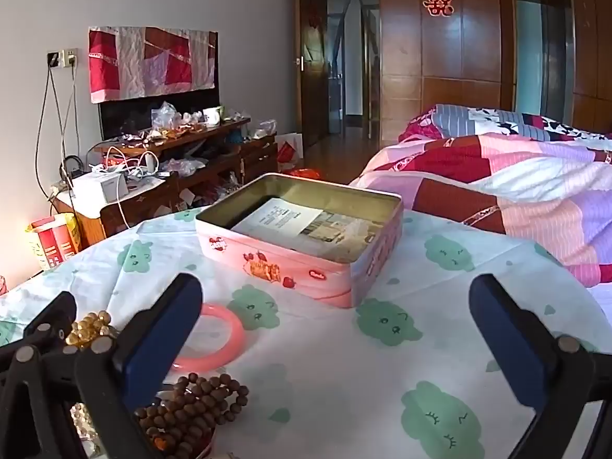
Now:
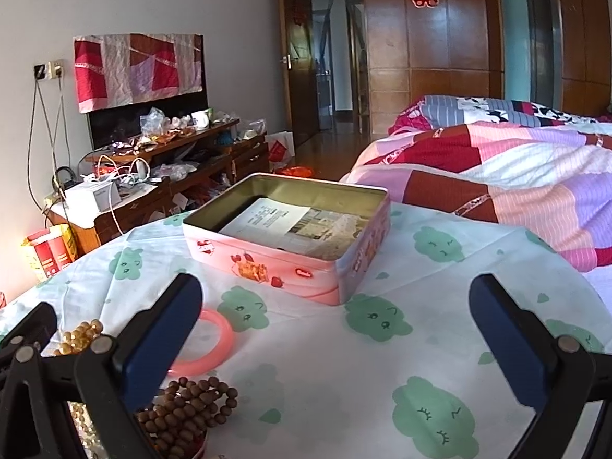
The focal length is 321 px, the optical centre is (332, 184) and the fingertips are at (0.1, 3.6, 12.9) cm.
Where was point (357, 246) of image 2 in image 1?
[371, 251]
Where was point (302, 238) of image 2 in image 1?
[314, 240]
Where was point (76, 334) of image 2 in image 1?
[83, 325]
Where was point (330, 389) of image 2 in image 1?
[338, 390]
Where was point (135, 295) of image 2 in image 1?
[143, 288]
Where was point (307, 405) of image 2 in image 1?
[315, 405]
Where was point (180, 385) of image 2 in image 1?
[190, 381]
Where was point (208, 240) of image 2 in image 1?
[221, 237]
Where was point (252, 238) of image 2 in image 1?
[264, 237]
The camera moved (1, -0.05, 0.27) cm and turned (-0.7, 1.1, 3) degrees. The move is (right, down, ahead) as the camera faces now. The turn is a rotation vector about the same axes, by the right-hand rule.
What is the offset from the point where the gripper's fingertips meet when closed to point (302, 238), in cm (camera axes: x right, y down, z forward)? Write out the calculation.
In image 1: (314, 240)
Lens distortion: small
Corrected for the turn = (314, 240) rotated by (0.7, -1.1, -3) degrees = (311, 237)
Shift in x = 311 - 302 = 9 px, too small to triangulate
Depth by eye ≈ 36.5 cm
Right of the camera = (x - centre x) * depth / focal length = (302 - 332) * 36.5 / 321 = -3.4 cm
Down from the camera = (y - centre y) * depth / focal length = (238 - 184) * 36.5 / 321 = 6.1 cm
Offset = (right, down, depth) - fingertips = (-3.4, 6.1, 36.5) - (0.1, 3.6, 12.9) = (-3.5, 2.5, 23.6) cm
Is that point where the fingertips would close? no
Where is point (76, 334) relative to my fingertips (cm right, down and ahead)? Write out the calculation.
In image 1: (83, 325)
Lens distortion: too large to triangulate
Depth by eye ≈ 17.0 cm
Right of the camera ≈ -20.1 cm
Down from the camera ≈ 11.9 cm
Offset = (right, down, depth) - fingertips = (-20.1, 11.9, 17.0) - (0.1, 3.6, 12.9) = (-20.2, 8.3, 4.1) cm
Is that point where the fingertips would close? no
